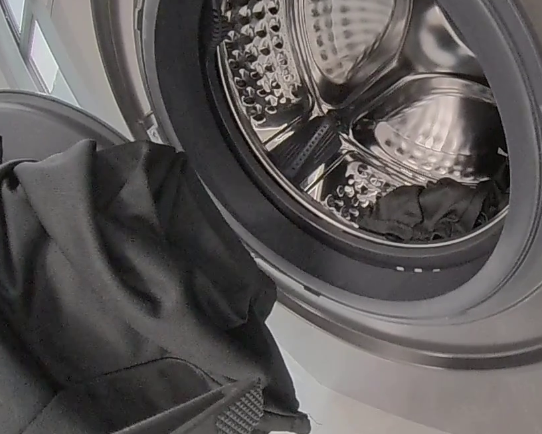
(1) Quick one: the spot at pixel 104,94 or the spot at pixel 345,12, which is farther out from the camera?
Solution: The spot at pixel 345,12
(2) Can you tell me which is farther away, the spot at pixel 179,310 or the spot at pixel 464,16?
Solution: The spot at pixel 179,310
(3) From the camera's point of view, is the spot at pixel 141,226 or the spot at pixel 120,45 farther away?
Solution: The spot at pixel 120,45
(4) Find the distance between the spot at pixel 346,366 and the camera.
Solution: About 44.0 centimetres
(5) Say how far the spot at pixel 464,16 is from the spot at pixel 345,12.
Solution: About 40.6 centimetres
